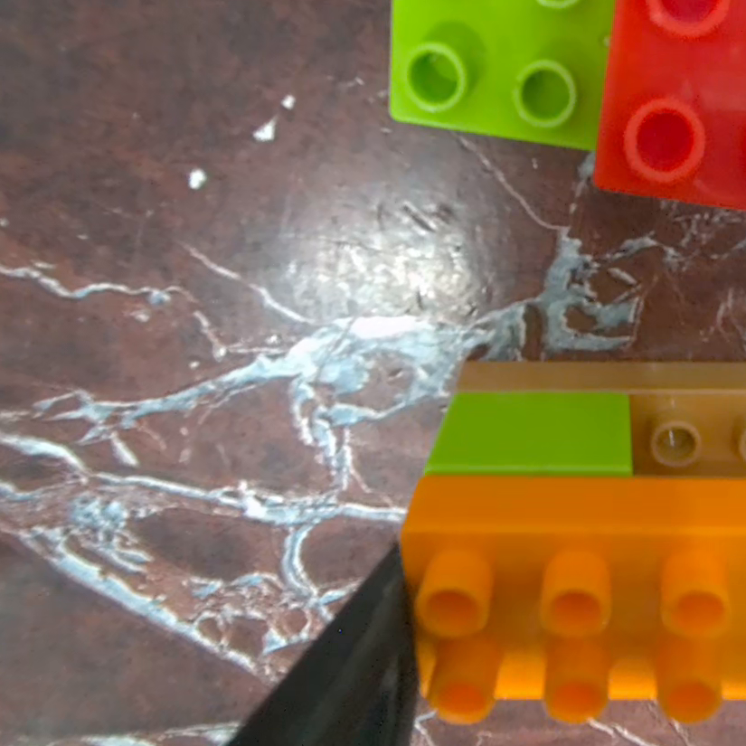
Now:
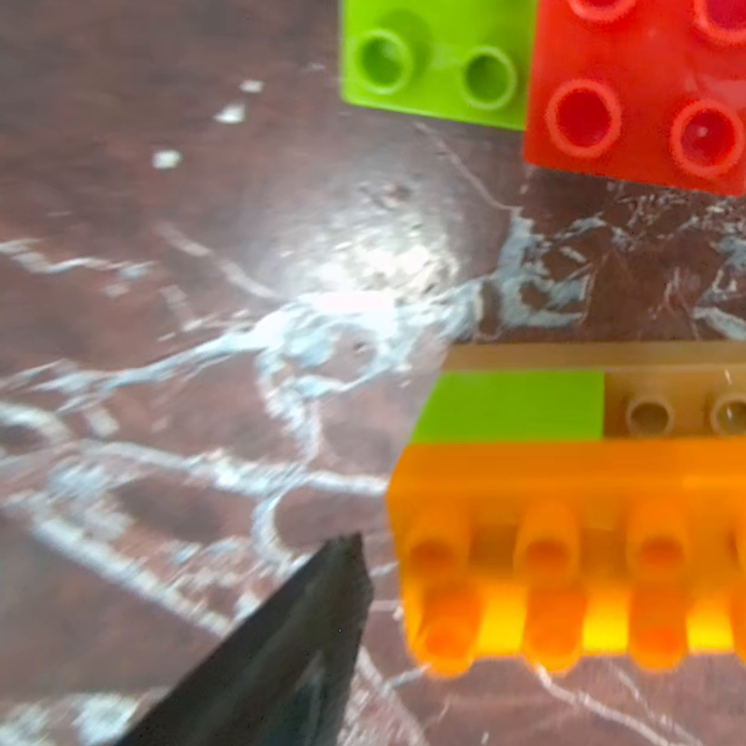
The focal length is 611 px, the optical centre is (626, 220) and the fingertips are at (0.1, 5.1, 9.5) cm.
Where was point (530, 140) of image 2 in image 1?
[601, 162]
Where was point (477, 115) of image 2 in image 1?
[534, 133]
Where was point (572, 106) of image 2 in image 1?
[653, 126]
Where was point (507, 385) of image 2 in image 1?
[524, 408]
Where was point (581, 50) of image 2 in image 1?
[664, 66]
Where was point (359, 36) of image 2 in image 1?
[411, 50]
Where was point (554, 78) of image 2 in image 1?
[634, 96]
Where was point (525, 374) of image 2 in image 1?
[542, 396]
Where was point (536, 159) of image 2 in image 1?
[608, 182]
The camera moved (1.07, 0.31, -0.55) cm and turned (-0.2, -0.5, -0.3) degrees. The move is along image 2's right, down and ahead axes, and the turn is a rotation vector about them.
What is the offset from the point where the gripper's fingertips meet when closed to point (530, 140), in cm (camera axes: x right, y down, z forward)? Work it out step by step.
Same point in image 1: (601, 162)
Lens distortion: small
Corrected for the turn = (601, 162) rotated by (0.2, 0.5, 0.3) degrees = (607, 160)
Parallax in x = 607 - 530 = 77 px
Pixels from centre = 607 - 626 = -19 px
Depth = (focal length * move right - pixels from centre * move ahead) / parallax = (611 * 1.07 - (-19) * (-0.55)) / 77 = (653.77 - 10.45) / 77 = 643.32 / 77 = 8.4 cm
Right of the camera = (x - centre x) * depth / focal length = (530 - 626) * 8.4 / 611 = -1.3 cm
Down from the camera = (y - centre y) * depth / focal length = (140 - 220) * 8.4 / 611 = -1.1 cm
From the fingertips = (right, down, depth) - fingertips = (-1.3, -1.1, 8.4) - (0.1, 5.1, 9.5) = (-1.4, -6.2, -1.1) cm
Would the fingertips close on that exact spot? no
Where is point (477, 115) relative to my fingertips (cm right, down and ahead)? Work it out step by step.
Same point in image 1: (534, 133)
Lens distortion: small
Corrected for the turn = (534, 133) rotated by (0.2, 0.5, 0.3) degrees = (540, 130)
Parallax in x = 540 - 477 = 63 px
Pixels from centre = 540 - 626 = -86 px
Depth = (focal length * move right - pixels from centre * move ahead) / parallax = (611 * 1.07 - (-86) * (-0.55)) / 63 = (653.77 - 47.3) / 63 = 606.47 / 63 = 9.6 cm
Right of the camera ~ -2.3 cm
Down from the camera ~ -1.5 cm
From the fingertips = (right, down, depth) - fingertips = (-2.3, -1.5, 9.6) - (0.1, 5.1, 9.5) = (-2.4, -6.6, 0.1) cm
Would the fingertips close on that exact spot? no
